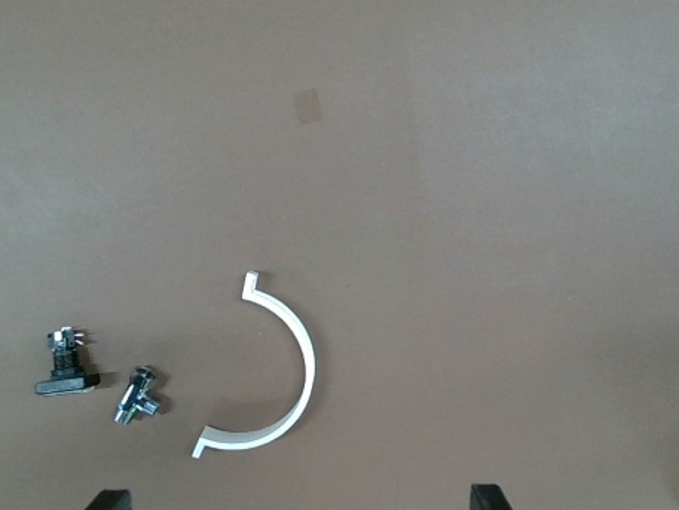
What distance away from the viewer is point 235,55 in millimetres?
553

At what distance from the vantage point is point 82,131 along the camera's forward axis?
0.563m

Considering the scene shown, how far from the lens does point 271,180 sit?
1.842 ft

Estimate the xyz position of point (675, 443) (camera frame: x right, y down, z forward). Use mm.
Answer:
(340, 191, 570)

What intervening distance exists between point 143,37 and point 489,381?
473 mm

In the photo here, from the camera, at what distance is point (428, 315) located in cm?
56.7

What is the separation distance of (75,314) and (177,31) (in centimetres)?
29.4

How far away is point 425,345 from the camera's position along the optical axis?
1.869ft

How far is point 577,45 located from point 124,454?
23.70 inches

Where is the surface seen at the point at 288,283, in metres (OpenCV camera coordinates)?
(-0.050, 0.028, 0.569)

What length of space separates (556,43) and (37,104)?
19.59 inches

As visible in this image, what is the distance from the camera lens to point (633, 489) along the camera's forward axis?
0.575 metres

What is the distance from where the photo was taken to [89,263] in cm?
57.3

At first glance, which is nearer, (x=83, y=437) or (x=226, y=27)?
(x=226, y=27)

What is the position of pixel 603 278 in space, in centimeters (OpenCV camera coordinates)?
(25.8, 2.3, 55.9)

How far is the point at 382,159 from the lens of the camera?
55.7 centimetres

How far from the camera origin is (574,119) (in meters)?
0.548

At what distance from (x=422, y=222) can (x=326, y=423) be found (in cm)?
22.4

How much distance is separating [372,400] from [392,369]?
38 mm
